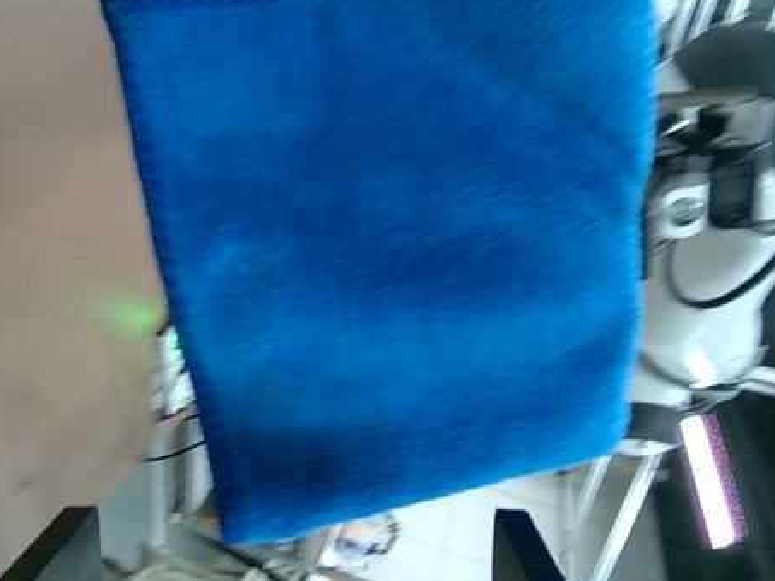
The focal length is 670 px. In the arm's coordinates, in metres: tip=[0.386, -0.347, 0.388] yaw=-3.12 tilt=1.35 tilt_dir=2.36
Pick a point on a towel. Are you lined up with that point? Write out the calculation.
Towel: pixel (392, 144)
Spot straight below the gripper: left of the image
Offset right in the image ≈ 0.067 m
Offset up in the image ≈ 0.076 m
Image right, in the arm's axes = (cos(yaw), sin(yaw)) = (cos(-3.12), sin(-3.12)) = (-1.000, -0.022)
Image up, in the arm's axes = (-sin(yaw), cos(yaw)) = (0.022, -1.000)
Move = offset right * image right + offset up * image up = 0.067 * (-1.000, -0.022) + 0.076 * (0.022, -1.000) = (-0.065, -0.077) m
Target = tip + move = (0.386, -0.347) + (-0.065, -0.077) = (0.321, -0.424) m
Length of the move = sqrt((-0.065)^2 + (-0.077)^2) = 0.101 m
Lined up (within 0.02 m)? 0.101 >= 0.02, so no
